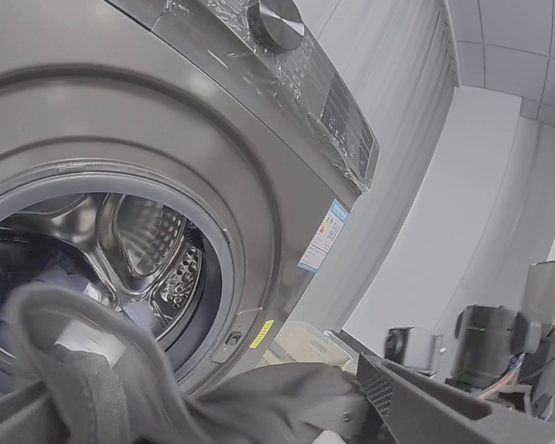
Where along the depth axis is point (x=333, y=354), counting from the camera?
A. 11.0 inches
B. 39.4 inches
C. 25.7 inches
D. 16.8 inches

B

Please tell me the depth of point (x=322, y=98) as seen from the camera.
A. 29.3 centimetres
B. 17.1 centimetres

A

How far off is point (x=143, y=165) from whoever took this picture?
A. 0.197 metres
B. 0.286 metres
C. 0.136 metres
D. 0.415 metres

A

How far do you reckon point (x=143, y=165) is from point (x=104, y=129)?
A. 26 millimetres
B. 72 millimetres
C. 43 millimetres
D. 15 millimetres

C

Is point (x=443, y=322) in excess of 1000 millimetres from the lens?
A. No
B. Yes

B

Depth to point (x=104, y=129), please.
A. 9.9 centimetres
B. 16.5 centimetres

B

